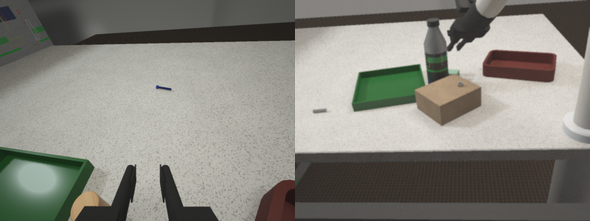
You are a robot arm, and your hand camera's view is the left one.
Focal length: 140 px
What's the depth to the bolt @ <163, 88>?
(A) 30.5 in (B) 20.0 in (C) 13.1 in (D) 8.6 in
-> C
How far back from the lens is the cylinder @ <86, 201>?
(A) 2.8 in (B) 7.2 in (C) 4.5 in (D) 1.7 in
-> C
Depth check: which is nearer the camera, the spot at pixel <163, 65> or the spot at pixel <254, 119>?
(A) the spot at pixel <254, 119> (B) the spot at pixel <163, 65>
-> A
So is the spot at pixel <13, 32> further from the camera than 70 in, would you say?
(A) Yes (B) No
-> B
How far off is the spot at pixel <102, 59> from whoever took this picture?
(A) 22.6 in (B) 45.6 in
-> A
